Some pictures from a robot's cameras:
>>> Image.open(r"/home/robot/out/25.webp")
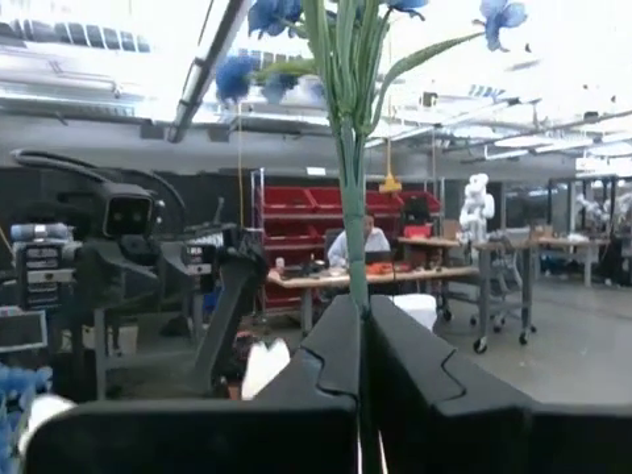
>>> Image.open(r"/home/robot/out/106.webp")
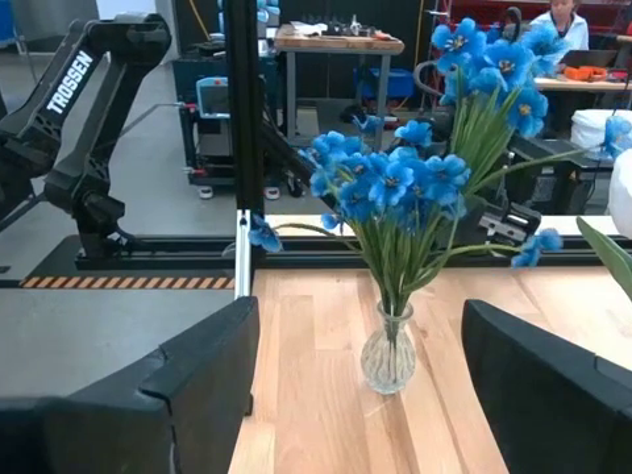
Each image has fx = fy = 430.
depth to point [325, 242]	0.73 metres
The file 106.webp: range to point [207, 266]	0.68 metres
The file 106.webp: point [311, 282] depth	0.66 metres
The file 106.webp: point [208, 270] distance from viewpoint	0.68 metres
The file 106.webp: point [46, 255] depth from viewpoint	2.21 metres
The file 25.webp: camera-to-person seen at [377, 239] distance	3.86 metres
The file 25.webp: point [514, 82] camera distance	4.96 metres
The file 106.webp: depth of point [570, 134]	2.95 metres
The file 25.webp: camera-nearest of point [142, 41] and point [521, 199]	point [142, 41]
